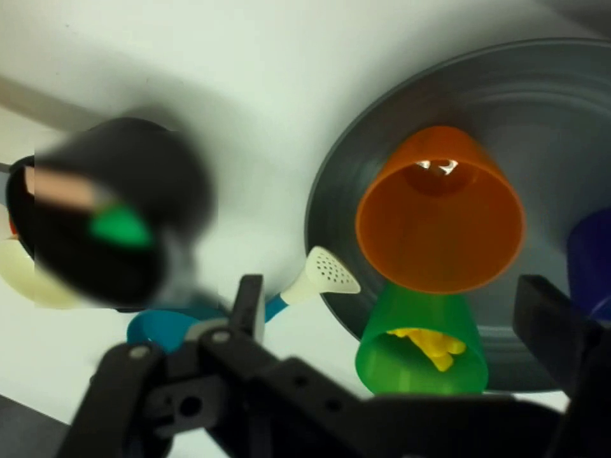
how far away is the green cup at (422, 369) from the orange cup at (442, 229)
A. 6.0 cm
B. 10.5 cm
B.

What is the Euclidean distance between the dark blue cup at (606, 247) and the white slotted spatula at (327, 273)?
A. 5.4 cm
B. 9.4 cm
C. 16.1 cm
C.

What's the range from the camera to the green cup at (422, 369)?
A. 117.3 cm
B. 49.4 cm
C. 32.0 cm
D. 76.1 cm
C.

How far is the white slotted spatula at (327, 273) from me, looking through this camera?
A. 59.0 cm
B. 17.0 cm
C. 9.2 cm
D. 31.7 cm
D.

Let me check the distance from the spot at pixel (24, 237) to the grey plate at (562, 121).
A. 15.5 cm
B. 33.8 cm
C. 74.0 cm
B.

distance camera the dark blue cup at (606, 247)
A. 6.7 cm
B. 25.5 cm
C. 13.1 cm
B.

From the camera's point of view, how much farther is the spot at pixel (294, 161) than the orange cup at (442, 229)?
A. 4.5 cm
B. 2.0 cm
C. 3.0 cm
A.

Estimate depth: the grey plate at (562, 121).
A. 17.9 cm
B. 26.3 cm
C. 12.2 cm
B.

